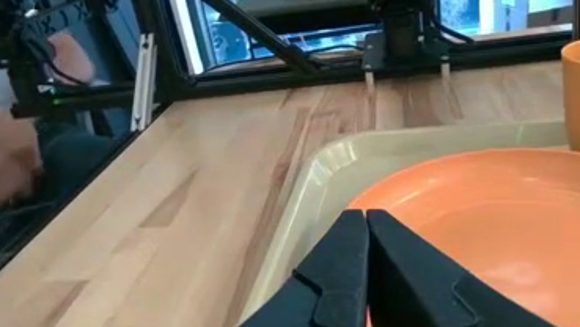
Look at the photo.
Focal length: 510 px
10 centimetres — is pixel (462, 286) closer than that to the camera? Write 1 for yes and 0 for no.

1

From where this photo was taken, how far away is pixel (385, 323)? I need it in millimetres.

Approx. 84 millimetres.

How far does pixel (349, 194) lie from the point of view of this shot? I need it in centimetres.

Approx. 45.8 centimetres.

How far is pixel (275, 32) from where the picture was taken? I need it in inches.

Approx. 41.5 inches.

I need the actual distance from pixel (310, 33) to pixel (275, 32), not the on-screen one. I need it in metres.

Approx. 0.074 metres.

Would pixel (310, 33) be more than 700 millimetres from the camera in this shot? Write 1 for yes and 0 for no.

1

